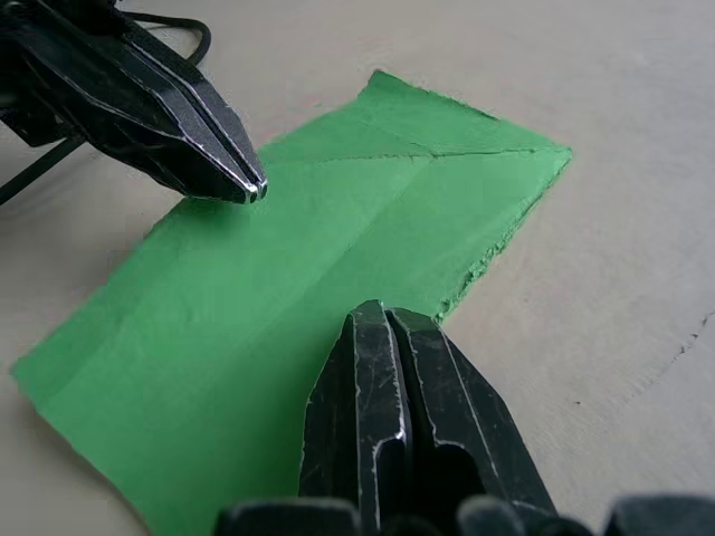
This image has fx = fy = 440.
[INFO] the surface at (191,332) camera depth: 10.9 cm
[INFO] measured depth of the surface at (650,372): 9.2 cm
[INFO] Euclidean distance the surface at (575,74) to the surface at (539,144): 4.7 cm
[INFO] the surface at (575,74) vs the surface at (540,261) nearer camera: The surface at (540,261)
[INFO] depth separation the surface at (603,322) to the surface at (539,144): 3.2 cm
